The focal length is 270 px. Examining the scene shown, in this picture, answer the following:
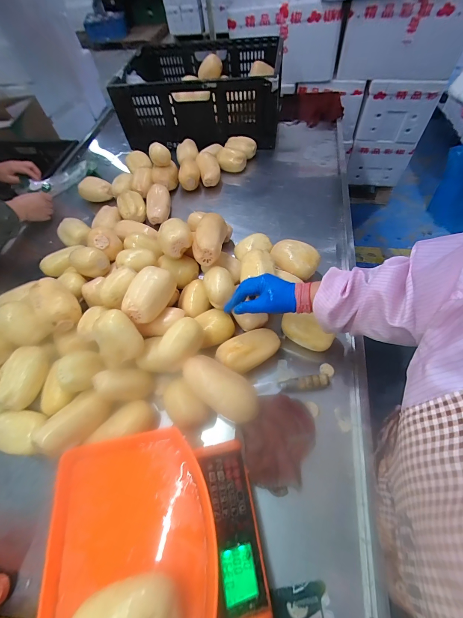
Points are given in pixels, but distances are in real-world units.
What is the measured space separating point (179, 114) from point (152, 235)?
1.699ft

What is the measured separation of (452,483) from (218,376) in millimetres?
331

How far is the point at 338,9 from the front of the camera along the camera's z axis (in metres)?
1.027

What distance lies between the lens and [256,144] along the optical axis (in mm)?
964

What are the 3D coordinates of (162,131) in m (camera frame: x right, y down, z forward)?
(-0.255, -0.657, 1.007)

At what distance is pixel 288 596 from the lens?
1.319 ft

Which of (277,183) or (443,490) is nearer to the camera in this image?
(443,490)

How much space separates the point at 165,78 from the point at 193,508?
4.677 ft

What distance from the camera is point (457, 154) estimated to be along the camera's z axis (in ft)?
3.682

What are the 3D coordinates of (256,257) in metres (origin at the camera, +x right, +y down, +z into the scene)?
(0.056, -0.116, 0.611)

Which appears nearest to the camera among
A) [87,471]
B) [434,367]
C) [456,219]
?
[434,367]

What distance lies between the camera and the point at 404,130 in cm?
138.4

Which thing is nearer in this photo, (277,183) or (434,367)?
(434,367)

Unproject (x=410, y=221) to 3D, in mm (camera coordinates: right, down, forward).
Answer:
(1144, -556, 1732)

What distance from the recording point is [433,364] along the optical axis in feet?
0.854

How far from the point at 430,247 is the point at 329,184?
633 millimetres

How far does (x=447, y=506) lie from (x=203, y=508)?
0.290 metres

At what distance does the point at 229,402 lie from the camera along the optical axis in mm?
472

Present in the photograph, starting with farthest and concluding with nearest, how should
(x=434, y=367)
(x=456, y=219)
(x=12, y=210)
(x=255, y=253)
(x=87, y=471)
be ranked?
(x=456, y=219) > (x=12, y=210) > (x=255, y=253) > (x=87, y=471) > (x=434, y=367)

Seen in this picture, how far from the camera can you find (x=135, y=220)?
0.815 m

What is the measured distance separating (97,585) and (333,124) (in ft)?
4.597

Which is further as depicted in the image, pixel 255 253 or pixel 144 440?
pixel 255 253

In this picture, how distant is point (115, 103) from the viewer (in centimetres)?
93.1
